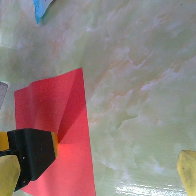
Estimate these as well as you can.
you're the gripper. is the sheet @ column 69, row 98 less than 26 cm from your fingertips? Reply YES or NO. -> YES
